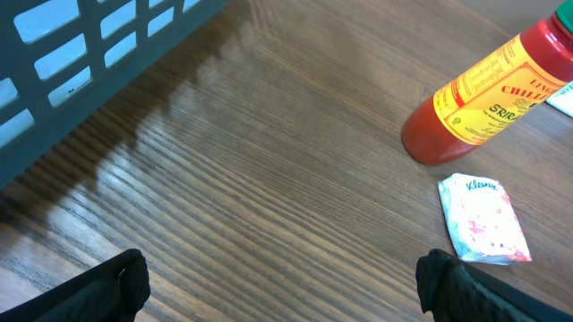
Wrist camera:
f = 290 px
1. What three-part shift, in the hand's frame, reaches the bottle at (516, 77)?
15.6 cm right, 3.8 cm up and 13.1 cm forward
2. How far must the fingertips go to be at the packet at (486, 233)?
~21.5 cm
